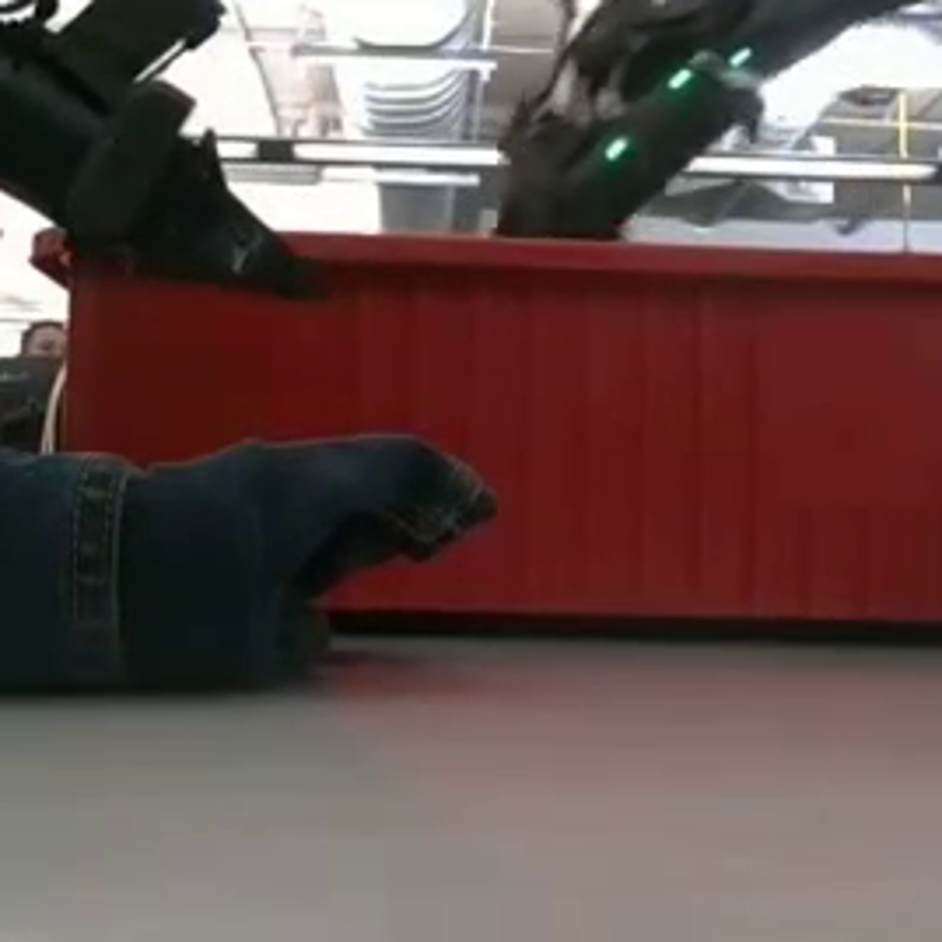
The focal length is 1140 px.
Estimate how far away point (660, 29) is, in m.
0.727
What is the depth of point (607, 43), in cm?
77.3
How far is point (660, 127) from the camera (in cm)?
73.1
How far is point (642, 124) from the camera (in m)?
0.735
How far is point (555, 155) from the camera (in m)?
0.757
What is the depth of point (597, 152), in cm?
74.8
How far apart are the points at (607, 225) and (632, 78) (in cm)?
10.5
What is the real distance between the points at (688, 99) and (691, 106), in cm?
0.5
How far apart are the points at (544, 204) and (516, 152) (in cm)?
4.0
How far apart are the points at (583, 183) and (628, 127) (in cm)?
4.5
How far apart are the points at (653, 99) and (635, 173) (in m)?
0.048
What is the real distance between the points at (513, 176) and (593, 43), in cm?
15.4
